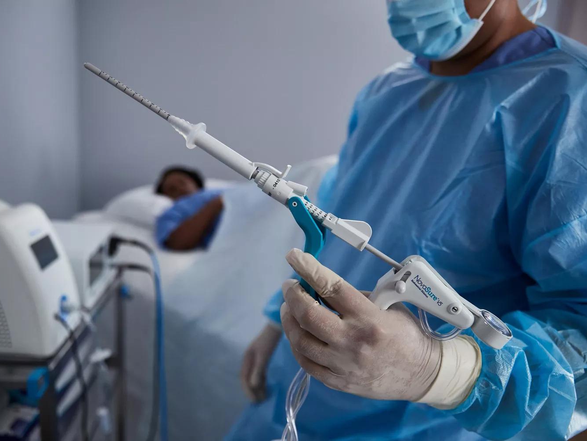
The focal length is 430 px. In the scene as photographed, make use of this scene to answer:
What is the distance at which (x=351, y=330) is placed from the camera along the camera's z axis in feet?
1.49

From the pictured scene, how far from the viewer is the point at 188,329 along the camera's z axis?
4.90 ft

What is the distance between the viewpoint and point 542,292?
601mm

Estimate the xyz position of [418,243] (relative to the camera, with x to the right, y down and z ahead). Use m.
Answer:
(0.18, 0.03, 0.63)

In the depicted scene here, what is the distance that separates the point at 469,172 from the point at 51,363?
77 cm

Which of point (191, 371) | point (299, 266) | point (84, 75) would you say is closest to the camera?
point (299, 266)

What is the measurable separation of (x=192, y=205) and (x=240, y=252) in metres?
0.48

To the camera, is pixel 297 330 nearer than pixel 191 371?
Yes

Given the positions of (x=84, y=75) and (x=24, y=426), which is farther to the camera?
(x=84, y=75)

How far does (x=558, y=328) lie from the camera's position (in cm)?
55

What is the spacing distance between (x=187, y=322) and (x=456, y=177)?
3.76 ft

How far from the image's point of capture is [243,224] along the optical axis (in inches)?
69.5

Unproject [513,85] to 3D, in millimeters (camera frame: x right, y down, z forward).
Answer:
(319, -195, 628)

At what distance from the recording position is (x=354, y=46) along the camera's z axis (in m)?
1.56

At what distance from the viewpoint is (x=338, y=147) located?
201 cm

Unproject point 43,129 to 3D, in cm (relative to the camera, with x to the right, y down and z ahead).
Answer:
(-66, -24, 112)

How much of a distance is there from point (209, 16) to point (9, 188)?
0.67 m

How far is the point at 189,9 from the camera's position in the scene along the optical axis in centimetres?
107

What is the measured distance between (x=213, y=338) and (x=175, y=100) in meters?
0.77

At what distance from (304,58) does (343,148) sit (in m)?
0.85

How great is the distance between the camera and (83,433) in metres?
1.02

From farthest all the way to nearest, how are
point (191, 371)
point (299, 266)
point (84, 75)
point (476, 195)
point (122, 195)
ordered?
point (122, 195)
point (191, 371)
point (84, 75)
point (476, 195)
point (299, 266)

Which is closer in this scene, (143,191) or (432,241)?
(432,241)
